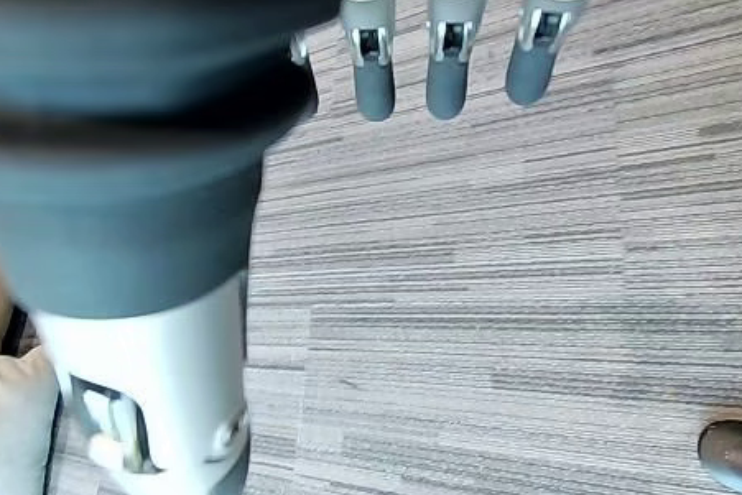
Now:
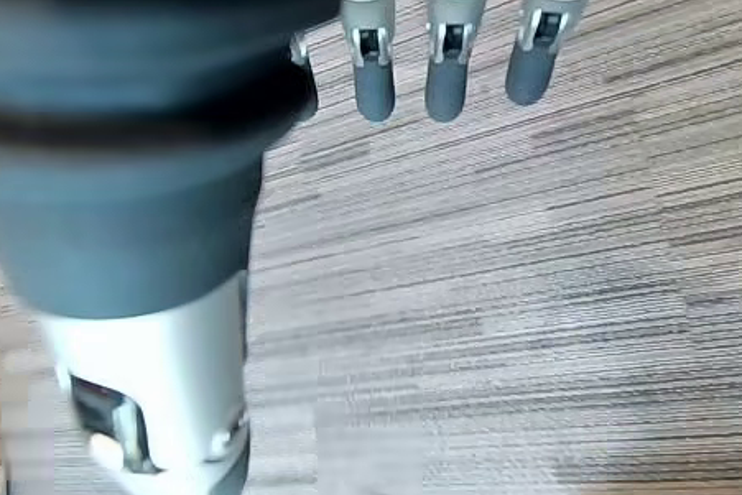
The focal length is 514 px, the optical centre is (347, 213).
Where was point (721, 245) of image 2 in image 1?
[664, 202]
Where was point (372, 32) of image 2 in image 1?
on the gripper
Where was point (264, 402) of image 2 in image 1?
[272, 303]
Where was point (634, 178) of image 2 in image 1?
[602, 139]
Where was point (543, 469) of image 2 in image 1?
[482, 376]
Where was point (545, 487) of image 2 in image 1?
[481, 390]
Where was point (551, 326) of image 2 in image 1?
[510, 260]
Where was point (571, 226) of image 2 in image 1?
[542, 177]
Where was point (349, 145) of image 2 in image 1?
hidden
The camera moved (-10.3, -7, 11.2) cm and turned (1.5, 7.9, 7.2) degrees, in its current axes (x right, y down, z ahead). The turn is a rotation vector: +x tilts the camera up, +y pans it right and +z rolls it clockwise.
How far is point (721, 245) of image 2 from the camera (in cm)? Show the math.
Match in image 1: (664, 202)
Lens distortion: small
Corrected for the turn = (664, 202) rotated by (-1.5, -7.9, -7.2) degrees = (570, 183)
Shift in x = 570 - 721 = -151 px
Pixels from centre = 570 - 347 = 223 px
Depth = (focal length · move right - pixels from centre · move ahead) / shift = (514 · (-10.3) - 223 · 11.2) / (-151) = (-5294.2 - 2497.6) / (-151) = -7791.8 / (-151) = 51.6 cm
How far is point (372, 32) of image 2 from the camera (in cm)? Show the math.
Match in image 1: it moves with the camera, so can't triangulate
Depth ≈ 14.5 cm
